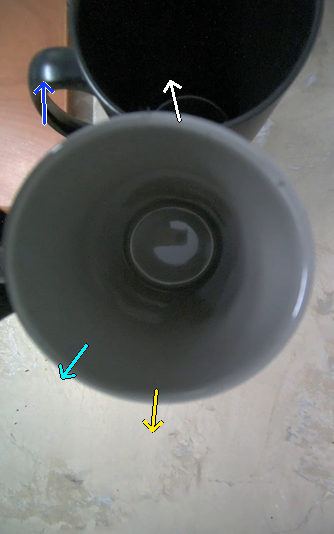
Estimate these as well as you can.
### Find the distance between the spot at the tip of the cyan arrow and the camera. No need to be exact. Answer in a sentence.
The estimated depth of the spot at the tip of the cyan arrow from the camera is 19 centimeters.

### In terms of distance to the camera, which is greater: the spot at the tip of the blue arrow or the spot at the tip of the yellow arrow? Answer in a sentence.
Comparing how far the spot at the tip of the blue arrow and the spot at the tip of the yellow arrow are from the camera, the farther is the spot at the tip of the yellow arrow.

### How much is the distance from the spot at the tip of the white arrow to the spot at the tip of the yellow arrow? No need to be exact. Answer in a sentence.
The spot at the tip of the white arrow and the spot at the tip of the yellow arrow are 31 centimeters apart.

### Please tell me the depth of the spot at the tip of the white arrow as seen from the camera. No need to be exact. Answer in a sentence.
The picture puts the spot at the tip of the white arrow at a depth of 13 centimeters.

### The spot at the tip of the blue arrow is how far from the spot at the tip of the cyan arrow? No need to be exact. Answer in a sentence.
Measured in 3D, the distance from the spot at the tip of the cyan arrow to the spot at the tip of the blue arrow is 23 centimeters.

